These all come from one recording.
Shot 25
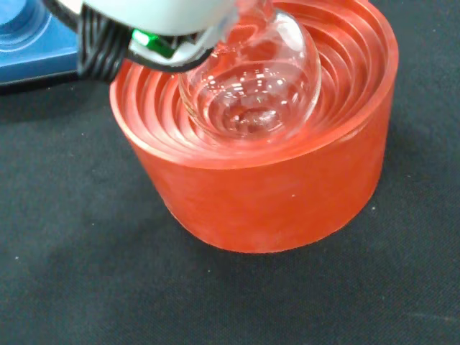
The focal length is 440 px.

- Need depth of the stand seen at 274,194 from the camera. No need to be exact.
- Roughly 5 inches.
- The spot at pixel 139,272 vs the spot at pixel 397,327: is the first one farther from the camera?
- Yes.
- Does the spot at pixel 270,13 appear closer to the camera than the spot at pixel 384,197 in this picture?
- Yes.
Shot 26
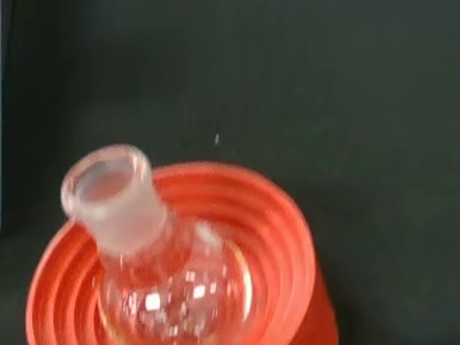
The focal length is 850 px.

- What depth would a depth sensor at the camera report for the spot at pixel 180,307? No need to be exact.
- Roughly 11 inches.
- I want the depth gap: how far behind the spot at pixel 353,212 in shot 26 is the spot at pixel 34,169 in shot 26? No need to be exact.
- Roughly 2 inches.
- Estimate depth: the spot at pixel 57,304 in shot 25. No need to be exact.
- Roughly 6 inches.
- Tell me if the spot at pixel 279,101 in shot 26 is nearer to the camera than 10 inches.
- No.
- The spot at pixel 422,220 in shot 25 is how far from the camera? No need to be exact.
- Roughly 6 inches.
